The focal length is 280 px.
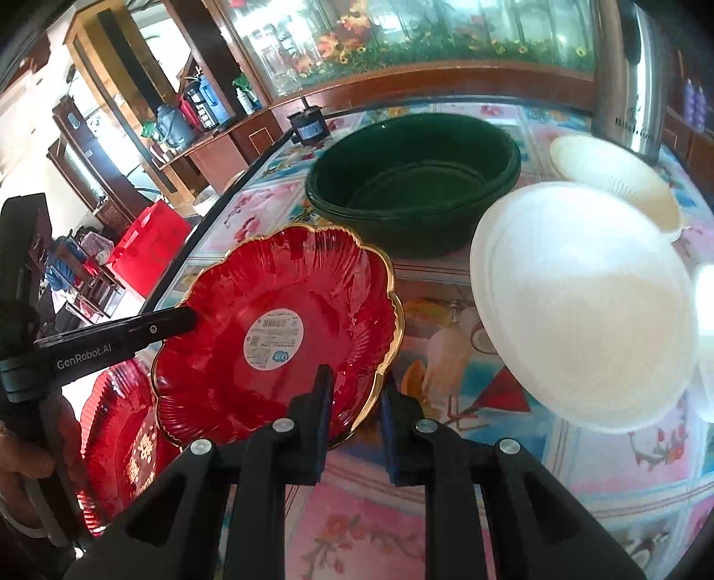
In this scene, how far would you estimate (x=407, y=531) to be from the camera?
11.3 cm

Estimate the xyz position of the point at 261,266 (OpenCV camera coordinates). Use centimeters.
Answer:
(-6.6, -2.5, 18.7)

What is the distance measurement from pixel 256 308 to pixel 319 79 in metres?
1.285

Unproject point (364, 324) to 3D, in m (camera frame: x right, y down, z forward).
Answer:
(0.006, 0.011, 0.143)

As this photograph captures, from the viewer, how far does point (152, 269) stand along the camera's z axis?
1.743ft

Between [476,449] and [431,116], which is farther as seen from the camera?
[431,116]

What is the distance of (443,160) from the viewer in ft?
0.887

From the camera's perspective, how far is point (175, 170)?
1525 mm

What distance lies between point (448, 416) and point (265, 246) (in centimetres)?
16.5

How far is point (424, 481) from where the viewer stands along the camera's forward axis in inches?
2.47

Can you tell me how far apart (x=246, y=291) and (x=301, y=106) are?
4.227 feet

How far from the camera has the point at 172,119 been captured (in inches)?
43.64

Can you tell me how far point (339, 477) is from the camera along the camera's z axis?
144mm

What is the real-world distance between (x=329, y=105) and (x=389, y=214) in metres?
1.222

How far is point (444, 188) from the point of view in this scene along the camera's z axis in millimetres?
254

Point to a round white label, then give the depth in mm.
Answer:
(277, 325), 168 mm

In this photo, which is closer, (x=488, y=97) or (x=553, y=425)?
(x=553, y=425)

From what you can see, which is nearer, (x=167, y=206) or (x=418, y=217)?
(x=418, y=217)
